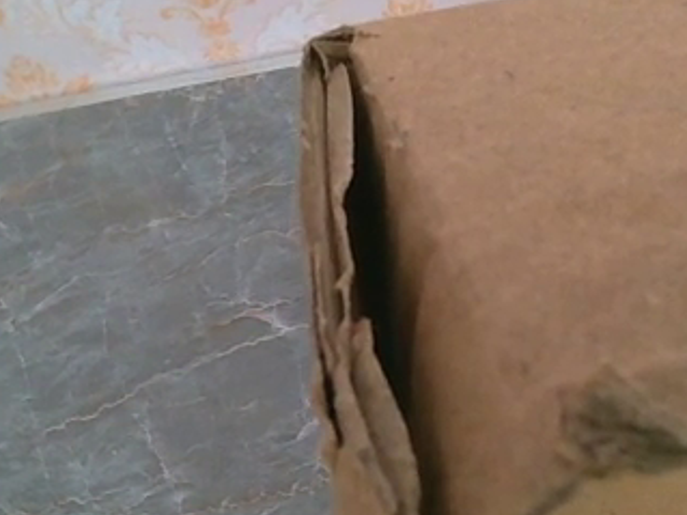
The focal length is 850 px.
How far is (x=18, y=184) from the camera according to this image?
0.939 feet

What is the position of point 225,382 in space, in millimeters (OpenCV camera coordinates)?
(-32, 34, 234)

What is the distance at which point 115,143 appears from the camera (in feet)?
0.953

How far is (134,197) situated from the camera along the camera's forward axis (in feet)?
0.907

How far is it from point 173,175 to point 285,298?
6.3 cm

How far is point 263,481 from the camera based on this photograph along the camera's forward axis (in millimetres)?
217

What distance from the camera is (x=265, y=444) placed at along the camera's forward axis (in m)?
0.222

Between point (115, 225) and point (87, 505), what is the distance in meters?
0.090

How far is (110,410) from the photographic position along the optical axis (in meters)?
0.234

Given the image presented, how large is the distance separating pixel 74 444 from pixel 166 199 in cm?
8.3

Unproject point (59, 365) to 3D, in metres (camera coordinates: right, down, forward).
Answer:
(-0.080, 0.031, 0.245)

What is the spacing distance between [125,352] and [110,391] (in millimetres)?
12

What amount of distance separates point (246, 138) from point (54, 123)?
0.069 meters

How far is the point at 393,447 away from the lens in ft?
0.218

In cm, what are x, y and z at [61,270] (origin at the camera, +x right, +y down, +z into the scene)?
(-8.5, 0.4, 26.4)

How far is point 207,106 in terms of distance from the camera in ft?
0.967

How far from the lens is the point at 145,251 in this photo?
0.264m

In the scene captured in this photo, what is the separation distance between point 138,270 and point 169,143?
50mm
